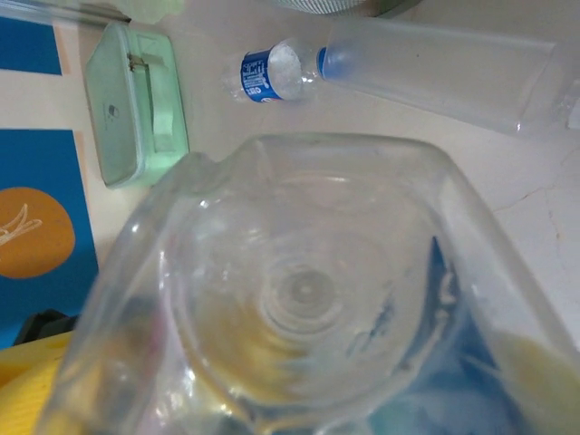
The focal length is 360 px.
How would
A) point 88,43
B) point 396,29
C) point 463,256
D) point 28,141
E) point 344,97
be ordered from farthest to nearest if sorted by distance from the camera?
point 88,43 → point 28,141 → point 344,97 → point 463,256 → point 396,29

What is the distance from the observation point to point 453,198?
0.300m

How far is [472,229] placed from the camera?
291 millimetres

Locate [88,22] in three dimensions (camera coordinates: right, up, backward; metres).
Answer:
(-0.413, 0.403, -0.727)

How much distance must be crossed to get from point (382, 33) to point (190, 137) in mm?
416

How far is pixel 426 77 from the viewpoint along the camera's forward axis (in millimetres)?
254

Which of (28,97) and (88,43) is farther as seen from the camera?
(88,43)

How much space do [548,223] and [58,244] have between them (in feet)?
2.429

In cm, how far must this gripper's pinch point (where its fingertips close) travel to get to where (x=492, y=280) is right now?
24.9

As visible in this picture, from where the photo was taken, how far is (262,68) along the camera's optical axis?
365 millimetres

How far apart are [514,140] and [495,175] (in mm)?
29

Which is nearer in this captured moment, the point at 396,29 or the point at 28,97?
the point at 396,29

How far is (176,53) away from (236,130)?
218mm

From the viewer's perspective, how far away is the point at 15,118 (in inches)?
25.16

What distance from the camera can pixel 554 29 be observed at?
23.4 centimetres

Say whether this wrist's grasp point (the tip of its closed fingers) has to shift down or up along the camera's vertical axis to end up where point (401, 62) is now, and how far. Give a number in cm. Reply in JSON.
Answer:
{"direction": "up", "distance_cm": 15.0}

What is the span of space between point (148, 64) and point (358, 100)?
1.257ft

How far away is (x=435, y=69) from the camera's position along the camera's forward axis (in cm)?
24.8

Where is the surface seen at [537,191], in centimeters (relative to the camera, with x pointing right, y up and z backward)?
(18.0, 1.9, -25.4)

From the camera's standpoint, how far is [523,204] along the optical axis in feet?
0.858

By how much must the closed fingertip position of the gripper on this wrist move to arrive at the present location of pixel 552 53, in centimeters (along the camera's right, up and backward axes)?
(14.9, 12.7, -10.7)

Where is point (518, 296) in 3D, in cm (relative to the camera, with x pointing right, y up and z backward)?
(17.6, -6.1, -27.0)

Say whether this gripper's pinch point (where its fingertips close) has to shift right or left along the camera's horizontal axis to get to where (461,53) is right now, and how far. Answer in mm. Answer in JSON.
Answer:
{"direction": "right", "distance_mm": 114}

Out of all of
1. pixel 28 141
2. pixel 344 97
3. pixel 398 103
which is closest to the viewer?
pixel 398 103

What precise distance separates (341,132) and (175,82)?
1.183ft

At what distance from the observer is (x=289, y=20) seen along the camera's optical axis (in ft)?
1.331

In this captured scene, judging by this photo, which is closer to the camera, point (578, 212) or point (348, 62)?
point (578, 212)
